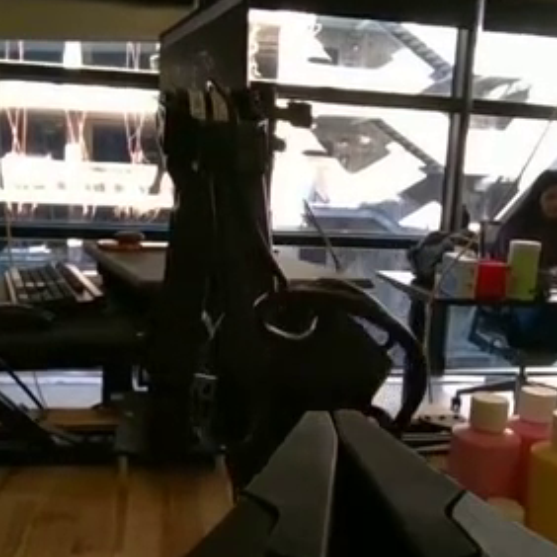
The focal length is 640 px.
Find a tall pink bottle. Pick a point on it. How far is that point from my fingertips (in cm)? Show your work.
Where the fingertips would meet: pixel (343, 432), depth ≈ 10.9 cm
Tall pink bottle: pixel (486, 441), depth ≈ 45.6 cm
Forward = object depth - fingertip depth = 45.6 - 10.9 = 34.7 cm
Right of the fingertips ≈ 13.6 cm
Down from the fingertips ≈ 6.6 cm
Distance = sqrt(forward^2 + right^2 + down^2) = sqrt(34.7^2 + 13.6^2 + 6.6^2) = 37.8 cm
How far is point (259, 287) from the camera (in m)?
0.43
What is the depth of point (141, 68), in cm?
338.9
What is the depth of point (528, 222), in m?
2.84
